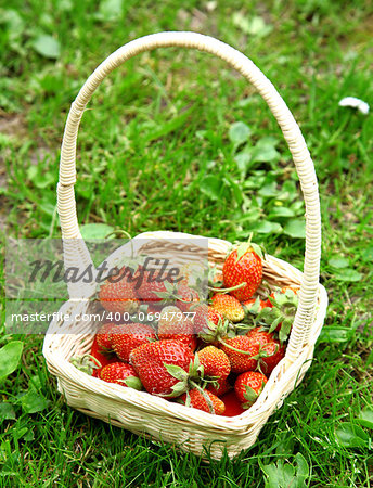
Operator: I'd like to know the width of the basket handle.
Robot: Approx. 15cm.
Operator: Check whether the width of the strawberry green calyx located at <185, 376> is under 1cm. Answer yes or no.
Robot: No.
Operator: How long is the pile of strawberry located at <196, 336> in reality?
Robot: Approx. 12cm.
